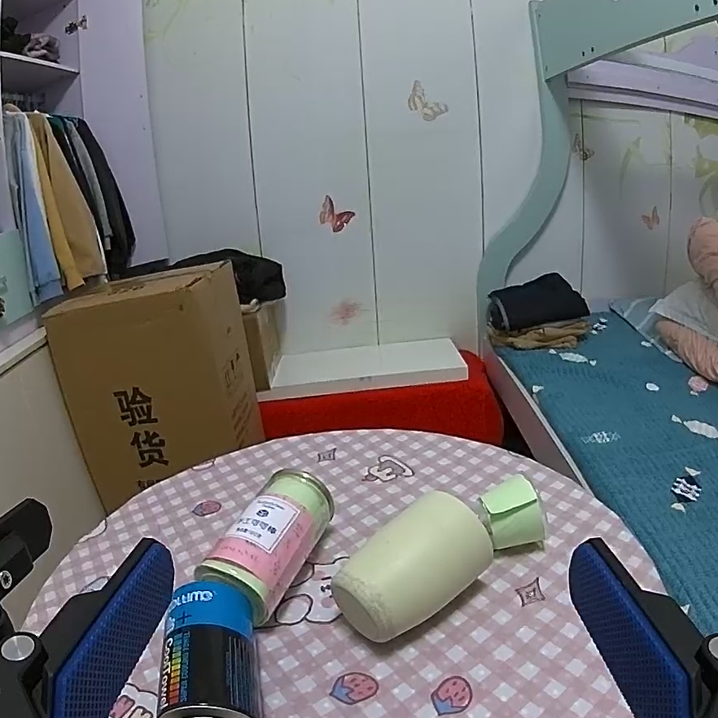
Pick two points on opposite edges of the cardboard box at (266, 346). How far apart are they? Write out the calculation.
Real span: about 27.6 cm
Edge pixels: (262, 303), (271, 384)
Span in the image = sqrt((271 - 262)^2 + (384 - 303)^2) = 81 px
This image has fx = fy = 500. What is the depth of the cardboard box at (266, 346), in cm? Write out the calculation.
Depth = focal length * real span / span in the image = 500 * 27.6 / 81 = 170.4 cm
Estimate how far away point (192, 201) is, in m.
1.656
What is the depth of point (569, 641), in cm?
32.4
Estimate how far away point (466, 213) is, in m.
1.725
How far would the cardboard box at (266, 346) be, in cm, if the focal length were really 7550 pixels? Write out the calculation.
Depth = focal length * real span / span in the image = 7550 * 27.6 / 81 = 2572.6 cm
